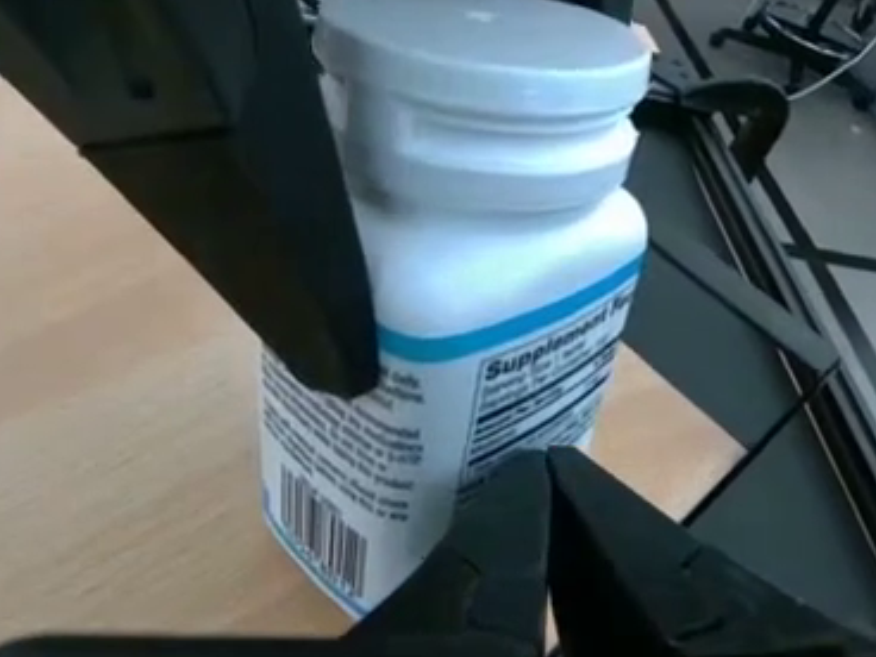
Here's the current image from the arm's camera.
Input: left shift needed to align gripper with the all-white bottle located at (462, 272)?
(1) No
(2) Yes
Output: (2)
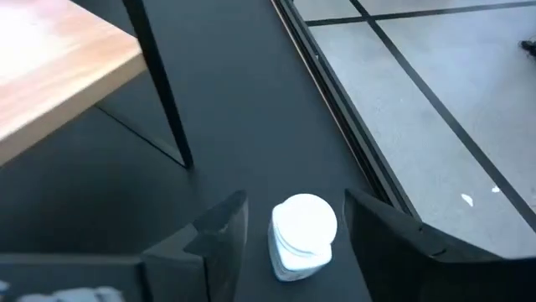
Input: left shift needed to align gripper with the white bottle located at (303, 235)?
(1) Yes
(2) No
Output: (2)
